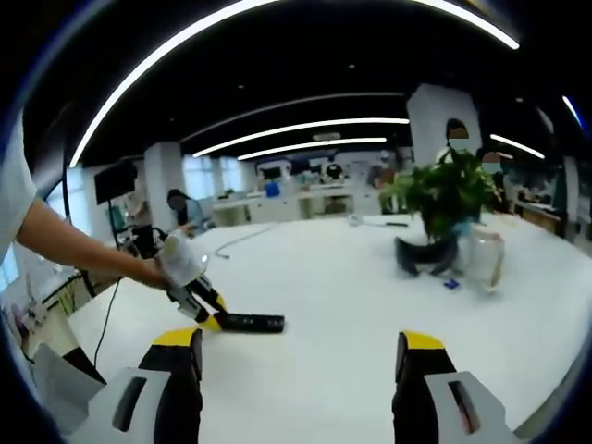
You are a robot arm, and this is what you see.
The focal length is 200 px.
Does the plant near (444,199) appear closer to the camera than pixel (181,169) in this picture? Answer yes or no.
yes
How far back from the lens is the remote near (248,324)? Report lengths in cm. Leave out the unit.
32.2
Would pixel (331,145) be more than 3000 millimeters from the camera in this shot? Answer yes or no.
yes
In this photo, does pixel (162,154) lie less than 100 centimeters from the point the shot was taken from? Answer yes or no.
no
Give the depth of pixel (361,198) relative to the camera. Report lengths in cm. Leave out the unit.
250.8
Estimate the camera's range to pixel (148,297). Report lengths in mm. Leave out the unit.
461
